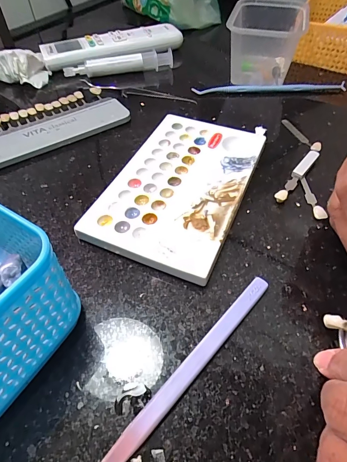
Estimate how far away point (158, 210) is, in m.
0.23
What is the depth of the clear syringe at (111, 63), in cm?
36.7
